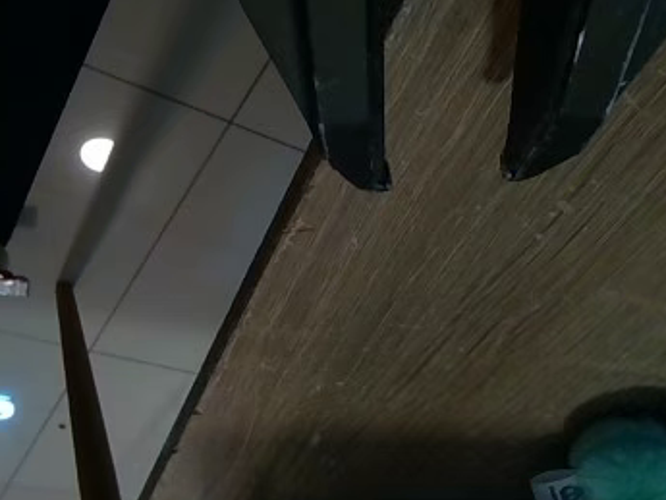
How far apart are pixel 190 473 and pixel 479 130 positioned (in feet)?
0.461

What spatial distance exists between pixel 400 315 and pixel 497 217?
3.6 centimetres

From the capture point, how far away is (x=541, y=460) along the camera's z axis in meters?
0.248

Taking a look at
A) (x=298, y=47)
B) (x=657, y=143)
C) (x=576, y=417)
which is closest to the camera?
(x=298, y=47)

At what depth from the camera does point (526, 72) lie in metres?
0.100

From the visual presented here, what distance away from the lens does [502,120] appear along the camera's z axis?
0.454ft

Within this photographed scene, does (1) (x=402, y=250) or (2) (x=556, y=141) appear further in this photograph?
(1) (x=402, y=250)

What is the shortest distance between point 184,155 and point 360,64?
38.13 inches

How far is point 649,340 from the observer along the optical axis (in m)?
0.202

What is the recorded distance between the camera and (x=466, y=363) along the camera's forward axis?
0.200 metres

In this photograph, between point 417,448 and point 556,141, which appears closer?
point 556,141

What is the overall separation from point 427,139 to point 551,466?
0.156 meters

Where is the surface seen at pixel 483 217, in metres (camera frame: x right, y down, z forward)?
(0.031, -0.007, 0.158)

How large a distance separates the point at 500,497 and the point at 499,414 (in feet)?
0.200

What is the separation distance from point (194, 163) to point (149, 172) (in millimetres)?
60

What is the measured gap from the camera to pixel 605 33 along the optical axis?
0.078m

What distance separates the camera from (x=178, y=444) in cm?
21.4

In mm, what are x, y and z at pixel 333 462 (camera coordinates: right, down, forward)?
(0, 64, 232)

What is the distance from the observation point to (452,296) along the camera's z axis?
0.584ft

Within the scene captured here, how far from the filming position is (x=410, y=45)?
4.85 inches

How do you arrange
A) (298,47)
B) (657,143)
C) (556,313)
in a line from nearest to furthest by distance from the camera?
(298,47)
(657,143)
(556,313)

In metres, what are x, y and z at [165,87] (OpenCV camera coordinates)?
(-0.202, -0.195, 0.957)

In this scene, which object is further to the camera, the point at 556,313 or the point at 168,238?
the point at 168,238
